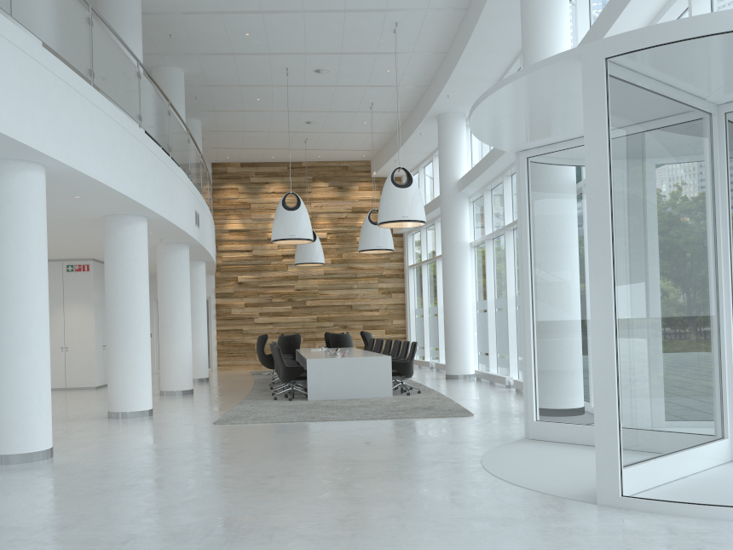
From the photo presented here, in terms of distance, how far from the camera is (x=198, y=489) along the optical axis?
6034 mm

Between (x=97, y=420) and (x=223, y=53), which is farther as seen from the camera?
(x=223, y=53)

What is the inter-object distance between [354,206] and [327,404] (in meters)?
13.2

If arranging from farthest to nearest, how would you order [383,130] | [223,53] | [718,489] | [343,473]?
[383,130]
[223,53]
[343,473]
[718,489]

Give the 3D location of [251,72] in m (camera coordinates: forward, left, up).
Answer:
(16.13, 2.41, 4.25)

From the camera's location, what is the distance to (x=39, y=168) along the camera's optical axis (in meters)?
7.99

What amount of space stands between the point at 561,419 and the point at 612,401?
2855 mm

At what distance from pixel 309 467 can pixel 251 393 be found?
27.4 ft

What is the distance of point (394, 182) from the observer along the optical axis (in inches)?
533

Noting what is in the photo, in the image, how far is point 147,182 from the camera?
11083 millimetres

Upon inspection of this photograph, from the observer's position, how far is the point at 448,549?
13.8 feet

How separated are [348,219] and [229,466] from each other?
59.6 ft

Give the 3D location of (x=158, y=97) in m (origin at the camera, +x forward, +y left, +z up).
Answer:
(12.21, 3.31, 2.82)

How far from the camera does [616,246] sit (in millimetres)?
5143

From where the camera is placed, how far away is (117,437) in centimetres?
932

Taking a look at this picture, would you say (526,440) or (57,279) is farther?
(57,279)

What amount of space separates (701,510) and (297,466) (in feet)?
11.7

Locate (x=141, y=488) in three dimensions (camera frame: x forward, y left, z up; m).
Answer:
(6.17, 1.87, -1.77)

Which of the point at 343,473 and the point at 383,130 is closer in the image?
the point at 343,473

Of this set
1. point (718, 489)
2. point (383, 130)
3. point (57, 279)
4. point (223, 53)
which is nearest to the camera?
point (718, 489)

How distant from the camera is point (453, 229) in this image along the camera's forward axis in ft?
57.4

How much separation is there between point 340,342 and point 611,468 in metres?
15.3

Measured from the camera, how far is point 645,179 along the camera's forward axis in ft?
16.5
